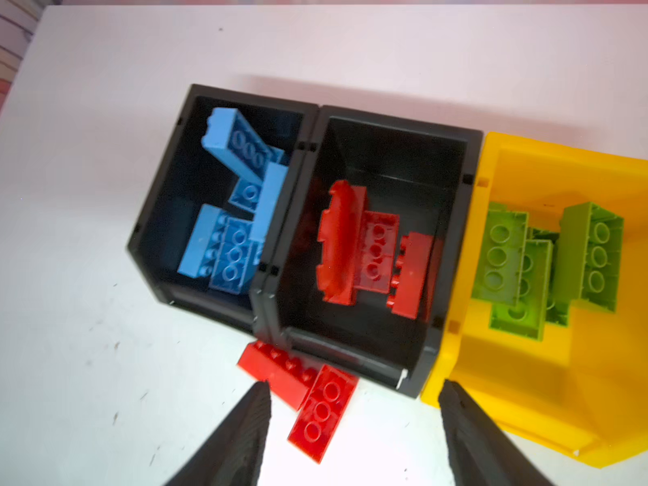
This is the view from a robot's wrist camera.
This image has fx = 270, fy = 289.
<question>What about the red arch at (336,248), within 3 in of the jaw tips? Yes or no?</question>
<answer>no</answer>
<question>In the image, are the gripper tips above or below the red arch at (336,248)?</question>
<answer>below</answer>
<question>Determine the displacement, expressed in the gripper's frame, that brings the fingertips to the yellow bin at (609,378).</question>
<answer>6.3 in right; 2.5 in down; 2.3 in forward</answer>
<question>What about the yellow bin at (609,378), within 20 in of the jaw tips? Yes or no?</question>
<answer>yes</answer>
